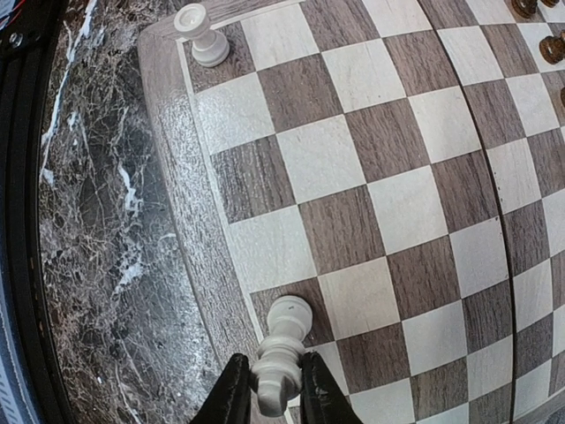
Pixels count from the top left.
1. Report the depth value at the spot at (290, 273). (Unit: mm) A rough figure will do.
123
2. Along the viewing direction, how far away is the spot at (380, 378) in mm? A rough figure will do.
119
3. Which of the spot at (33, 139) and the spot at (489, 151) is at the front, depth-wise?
spot at (489, 151)
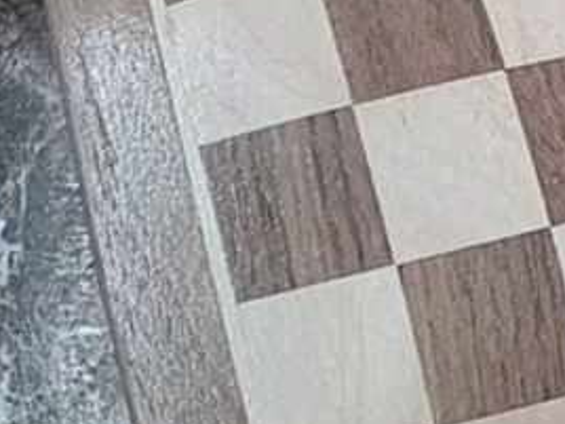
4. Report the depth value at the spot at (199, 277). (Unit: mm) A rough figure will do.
133
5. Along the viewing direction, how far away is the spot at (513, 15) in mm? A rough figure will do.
132
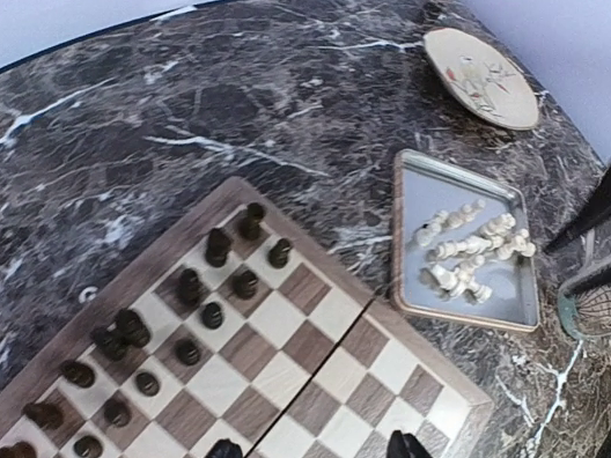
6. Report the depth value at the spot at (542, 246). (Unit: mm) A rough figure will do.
412
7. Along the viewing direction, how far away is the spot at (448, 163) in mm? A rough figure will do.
399
